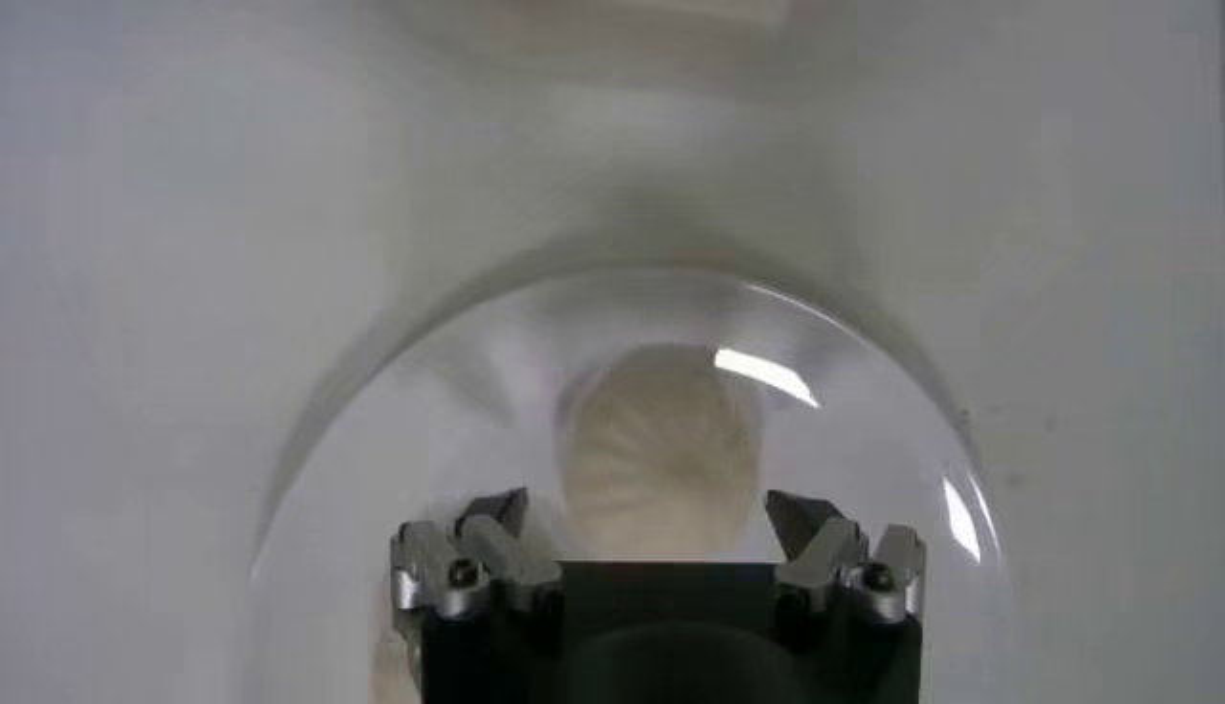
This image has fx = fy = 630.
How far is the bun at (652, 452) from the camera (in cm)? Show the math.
Actual size ≈ 8.5 cm
Endpoints: (561, 452), (758, 452)
Apparent size = 758 - 561 = 197 px
Depth = focal length × actual size / apparent size = 630 × 8.5 / 197 = 27.2 cm
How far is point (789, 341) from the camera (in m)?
0.262
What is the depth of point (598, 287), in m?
0.245
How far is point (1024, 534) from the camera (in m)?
0.294
